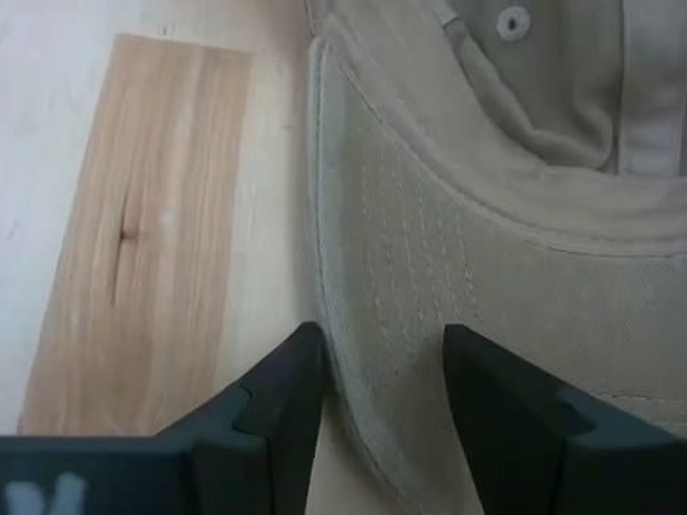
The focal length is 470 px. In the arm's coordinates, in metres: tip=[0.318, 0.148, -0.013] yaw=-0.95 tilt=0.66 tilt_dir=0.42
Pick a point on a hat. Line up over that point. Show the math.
Hat: pixel (553, 138)
Going straight down, the gripper lands at: (384, 338)
Gap right in the picture: about 0.044 m
Gap up in the picture: about 0.051 m
Picture right, in the arm's axes = (cos(yaw), sin(yaw)) = (cos(-0.95), sin(-0.95)) = (0.582, -0.813)
Picture up, in the arm's axes = (-sin(yaw), cos(yaw)) = (0.813, 0.582)
Move = gap right * picture right + gap up * picture up = 0.044 * (0.582, -0.813) + 0.051 * (0.813, 0.582) = (0.067, -0.006) m
New position = tip + move = (0.318, 0.148) + (0.067, -0.006) = (0.385, 0.142) m
Length of the move = sqrt(0.067^2 + (-0.006)^2) = 0.067 m
Lined up already (within 0.02 m)? 0.067 >= 0.02, so no
